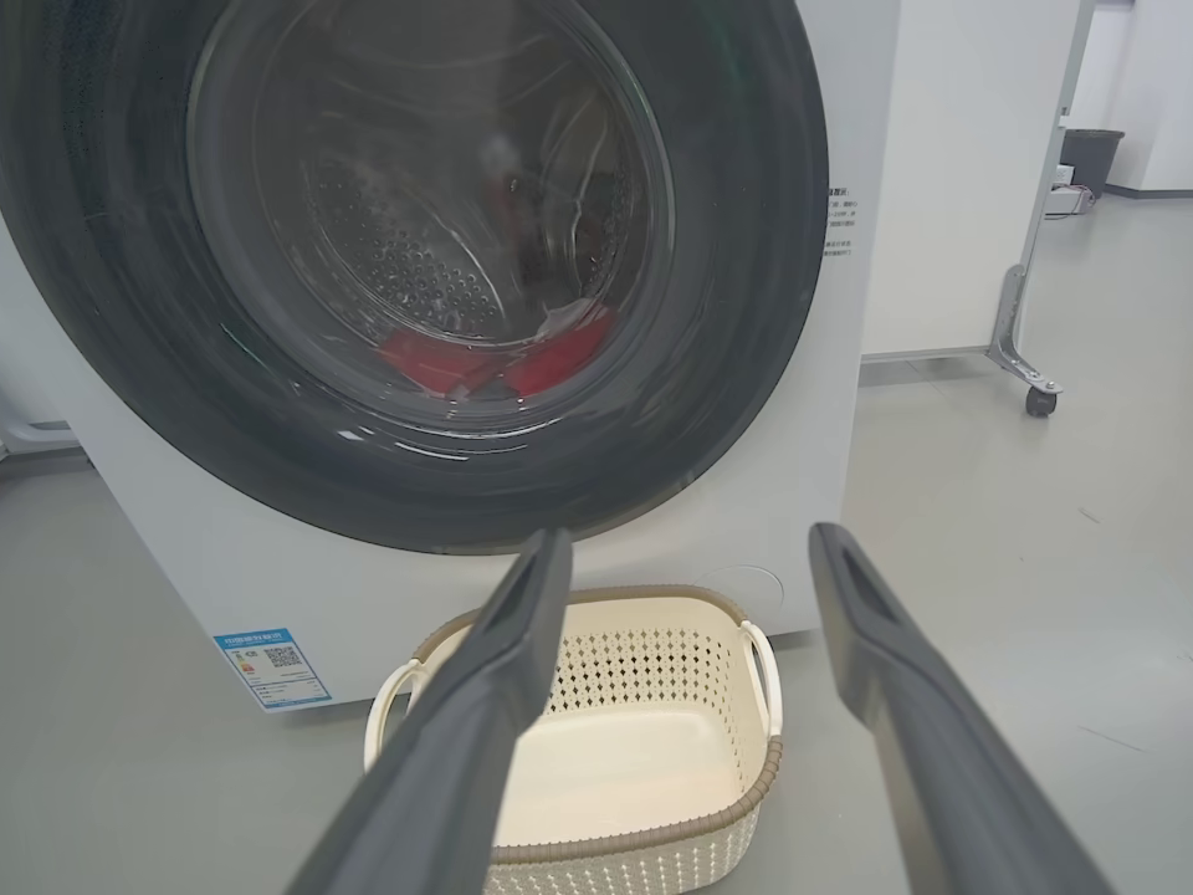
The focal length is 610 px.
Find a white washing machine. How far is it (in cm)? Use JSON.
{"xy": [416, 256], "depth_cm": 46.3}
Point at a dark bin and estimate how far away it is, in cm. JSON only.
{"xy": [1091, 144], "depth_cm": 269.6}
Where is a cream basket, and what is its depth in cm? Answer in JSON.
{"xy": [649, 750], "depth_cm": 59.0}
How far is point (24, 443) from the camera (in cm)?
103.0
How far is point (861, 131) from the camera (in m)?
0.399
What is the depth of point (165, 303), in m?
0.372
